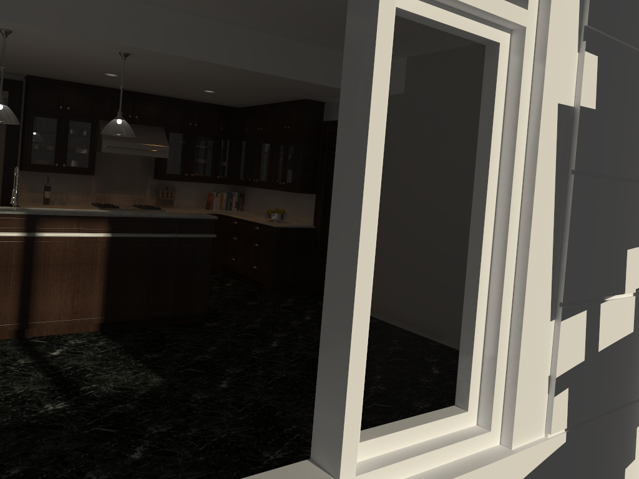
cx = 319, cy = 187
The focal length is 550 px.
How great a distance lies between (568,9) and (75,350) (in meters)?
4.27

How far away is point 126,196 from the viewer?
27.2ft

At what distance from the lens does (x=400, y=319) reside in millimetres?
6048

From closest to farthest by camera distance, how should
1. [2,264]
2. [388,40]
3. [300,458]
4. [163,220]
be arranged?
[388,40] → [300,458] → [2,264] → [163,220]

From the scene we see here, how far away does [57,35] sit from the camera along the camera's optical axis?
185 inches

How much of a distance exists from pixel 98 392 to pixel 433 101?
412 centimetres

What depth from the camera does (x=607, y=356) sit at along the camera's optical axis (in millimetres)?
2474

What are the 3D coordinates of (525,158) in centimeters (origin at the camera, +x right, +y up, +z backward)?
(79, 11, -212)

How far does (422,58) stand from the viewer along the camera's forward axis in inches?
236

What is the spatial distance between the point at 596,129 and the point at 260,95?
550cm

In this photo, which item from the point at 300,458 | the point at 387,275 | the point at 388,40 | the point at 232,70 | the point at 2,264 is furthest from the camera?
the point at 387,275

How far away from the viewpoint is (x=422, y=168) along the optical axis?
5907 mm

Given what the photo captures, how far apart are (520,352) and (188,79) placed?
17.4ft

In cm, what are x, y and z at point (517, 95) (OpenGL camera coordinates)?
(75, 35, -209)

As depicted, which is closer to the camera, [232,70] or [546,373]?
[546,373]

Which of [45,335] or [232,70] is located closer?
[45,335]

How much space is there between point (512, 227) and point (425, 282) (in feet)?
12.4

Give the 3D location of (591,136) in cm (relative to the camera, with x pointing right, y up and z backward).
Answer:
(112, 21, -226)

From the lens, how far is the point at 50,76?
7134mm

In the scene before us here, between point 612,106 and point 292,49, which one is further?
point 292,49

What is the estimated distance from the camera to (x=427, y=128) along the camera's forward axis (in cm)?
587

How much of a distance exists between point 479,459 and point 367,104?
1.36 m

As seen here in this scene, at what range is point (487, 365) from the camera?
2125 mm
